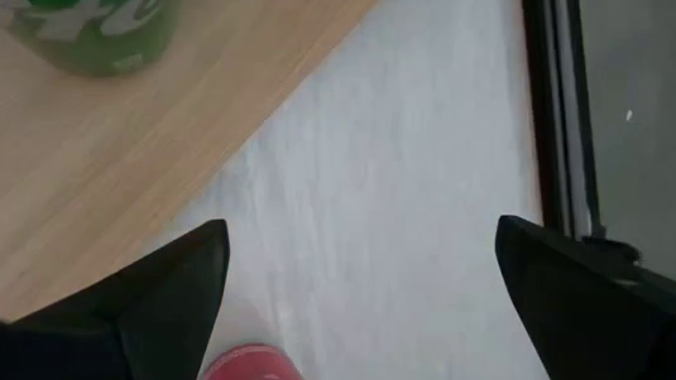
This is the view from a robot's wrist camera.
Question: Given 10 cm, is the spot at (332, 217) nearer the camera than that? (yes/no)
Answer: no

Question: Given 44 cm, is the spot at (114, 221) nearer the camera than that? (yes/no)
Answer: yes

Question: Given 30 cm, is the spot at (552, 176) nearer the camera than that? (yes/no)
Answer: no

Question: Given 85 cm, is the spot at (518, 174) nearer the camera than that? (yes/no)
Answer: yes

